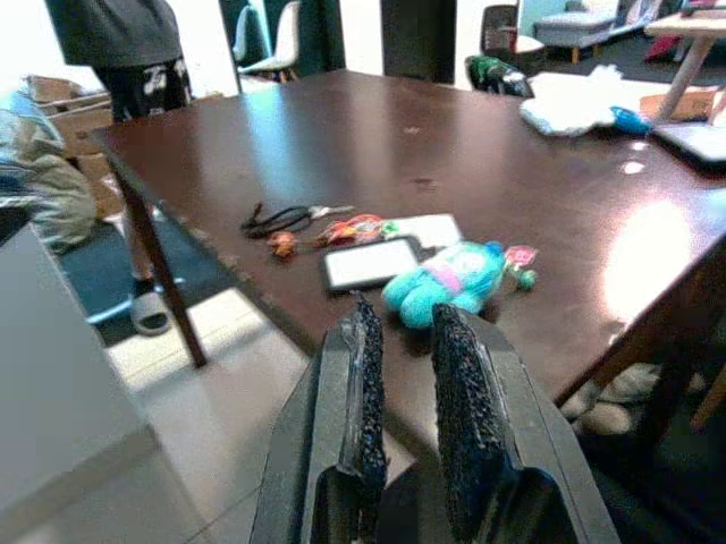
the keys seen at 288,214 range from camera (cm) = 54.0
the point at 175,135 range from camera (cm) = 86.6
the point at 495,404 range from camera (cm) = 7.5
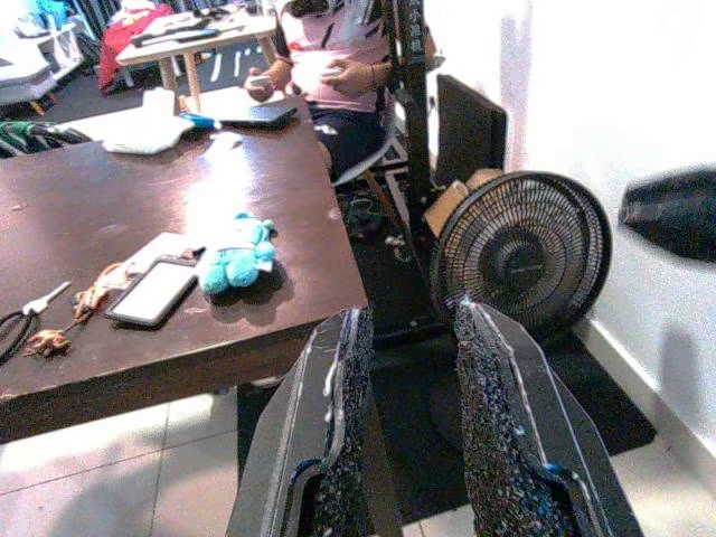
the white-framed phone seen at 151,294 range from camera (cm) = 45.7
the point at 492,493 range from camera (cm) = 7.5
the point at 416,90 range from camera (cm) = 116.6
